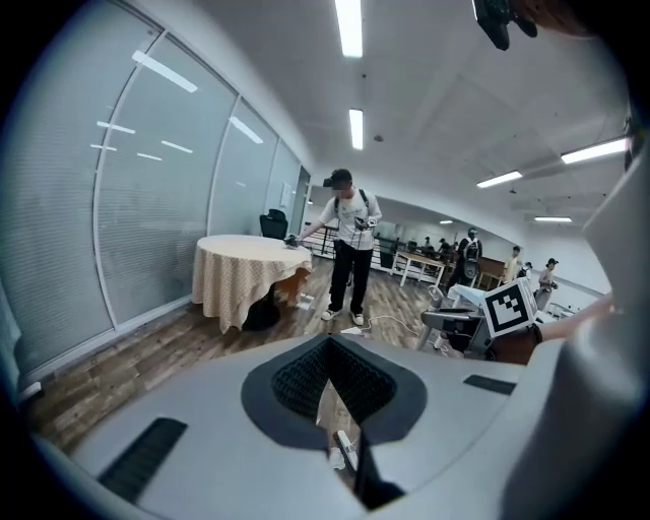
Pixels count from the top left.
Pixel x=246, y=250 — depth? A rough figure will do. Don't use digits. three feet
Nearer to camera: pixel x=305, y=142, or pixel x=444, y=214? pixel x=305, y=142
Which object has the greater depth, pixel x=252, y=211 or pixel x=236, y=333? pixel x=252, y=211
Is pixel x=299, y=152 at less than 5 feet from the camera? no
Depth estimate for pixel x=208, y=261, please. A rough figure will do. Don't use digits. three feet
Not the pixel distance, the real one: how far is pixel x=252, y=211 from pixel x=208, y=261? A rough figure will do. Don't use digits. five feet
